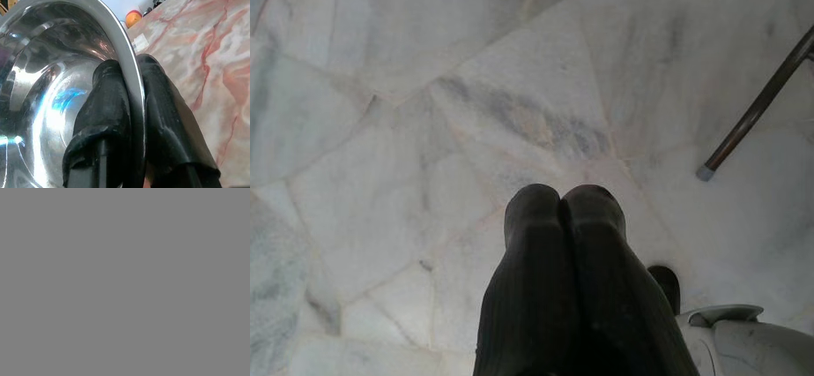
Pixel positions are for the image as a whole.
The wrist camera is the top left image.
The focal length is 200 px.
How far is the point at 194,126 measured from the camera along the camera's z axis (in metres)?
0.06

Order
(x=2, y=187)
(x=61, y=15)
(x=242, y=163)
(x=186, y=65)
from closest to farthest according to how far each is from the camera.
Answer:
(x=61, y=15) → (x=2, y=187) → (x=242, y=163) → (x=186, y=65)

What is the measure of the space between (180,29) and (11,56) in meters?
0.38

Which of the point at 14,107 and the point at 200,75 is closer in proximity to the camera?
the point at 14,107

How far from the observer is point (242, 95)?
21.2cm

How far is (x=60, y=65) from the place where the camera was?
14.4 cm

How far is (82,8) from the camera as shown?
0.289 ft

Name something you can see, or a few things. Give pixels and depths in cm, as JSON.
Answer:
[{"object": "bowl", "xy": [33, 81], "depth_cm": 14.9}]

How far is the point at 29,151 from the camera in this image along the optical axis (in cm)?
14.8

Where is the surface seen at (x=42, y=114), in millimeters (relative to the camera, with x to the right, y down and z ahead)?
(-64, 16, 151)

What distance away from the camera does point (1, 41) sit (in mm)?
129

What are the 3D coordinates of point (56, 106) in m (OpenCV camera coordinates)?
(-0.052, 0.009, 0.148)

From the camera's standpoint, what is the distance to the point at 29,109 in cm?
15.2

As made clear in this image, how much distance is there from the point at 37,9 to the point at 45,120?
80mm

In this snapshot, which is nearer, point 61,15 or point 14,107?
point 61,15

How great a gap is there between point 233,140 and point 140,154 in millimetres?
160

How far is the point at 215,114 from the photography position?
0.22 meters

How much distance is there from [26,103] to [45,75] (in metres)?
0.03
